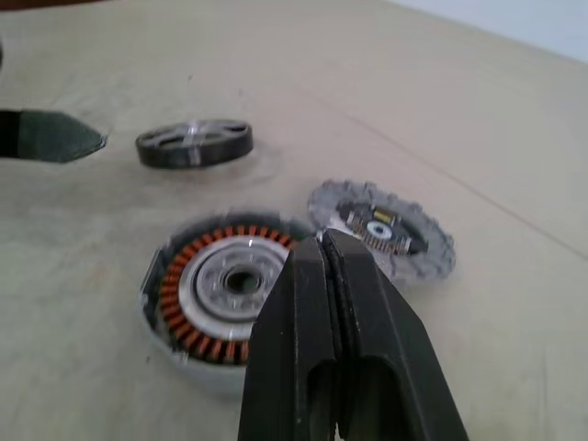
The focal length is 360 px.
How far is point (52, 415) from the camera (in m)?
0.149
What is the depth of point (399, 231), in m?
0.215
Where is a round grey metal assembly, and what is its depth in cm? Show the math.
Location: (413, 252)
Edges: (323, 183), (448, 274)
Span in pixels = √((448 - 323)² + (274 - 183)²) = 155 px
True span ≈ 8.9 cm
Distance = focal length · true span / span in pixels = 360 · 8.9 / 155 = 20.7 cm
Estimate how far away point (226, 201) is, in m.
0.246
